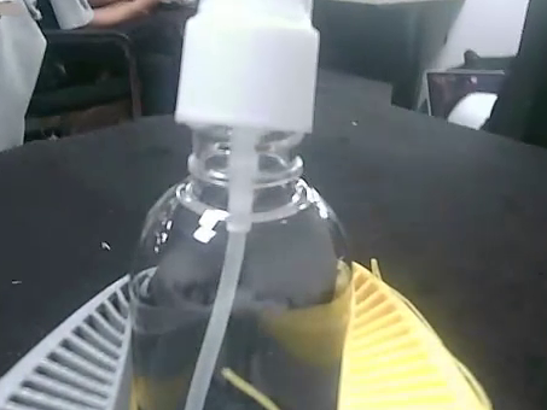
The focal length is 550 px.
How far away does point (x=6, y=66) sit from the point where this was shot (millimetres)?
I'd say 1336 millimetres.
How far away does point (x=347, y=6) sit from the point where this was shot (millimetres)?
I'd say 2112 millimetres.
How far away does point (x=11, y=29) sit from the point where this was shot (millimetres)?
I'd say 1334 millimetres.
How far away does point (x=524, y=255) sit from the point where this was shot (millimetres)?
I'd say 286 millimetres.
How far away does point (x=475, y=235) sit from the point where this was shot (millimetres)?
I'd say 300 millimetres.
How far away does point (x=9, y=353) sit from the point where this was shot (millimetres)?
I'd say 193 millimetres.
